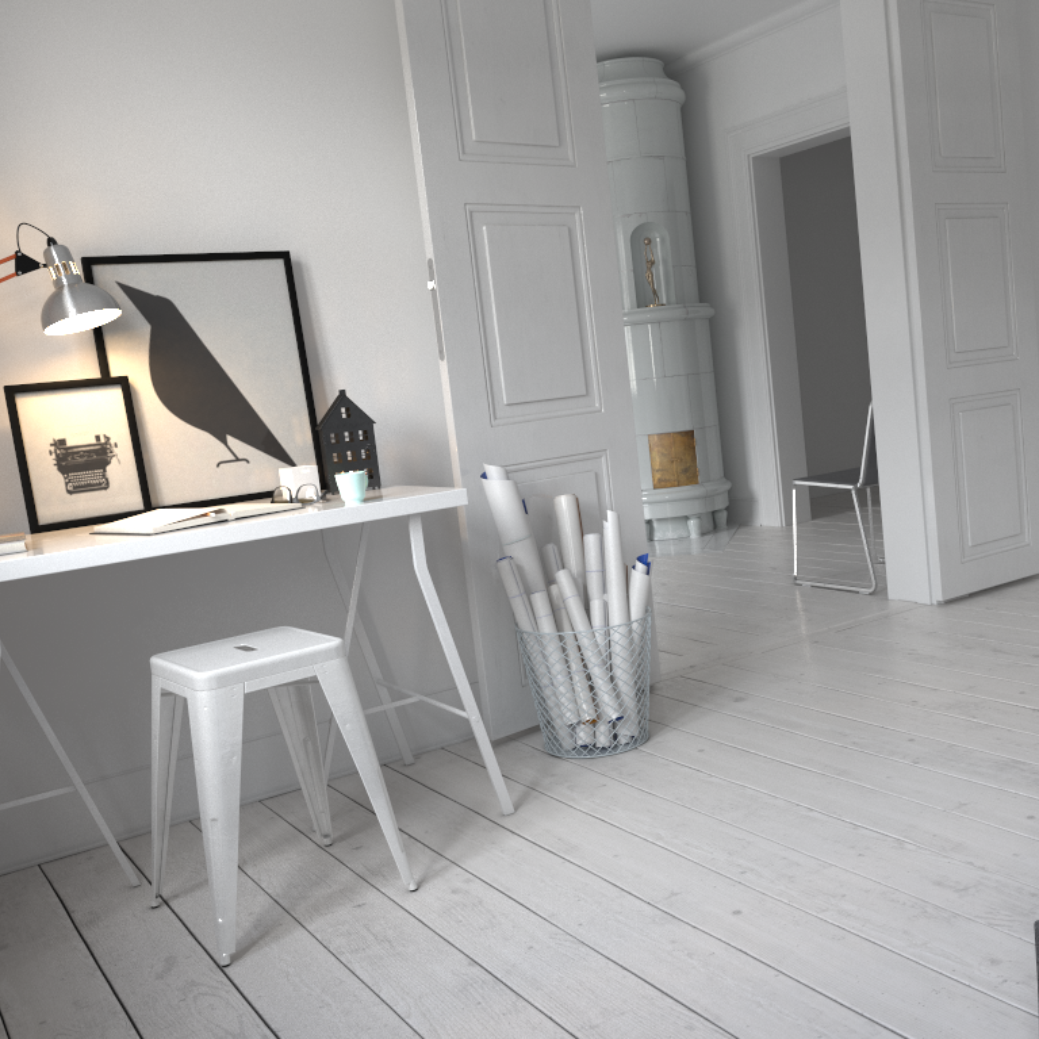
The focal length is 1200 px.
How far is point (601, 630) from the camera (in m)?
3.242
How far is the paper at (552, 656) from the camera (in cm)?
319.6
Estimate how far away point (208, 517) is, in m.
2.534
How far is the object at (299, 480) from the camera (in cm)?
292.3
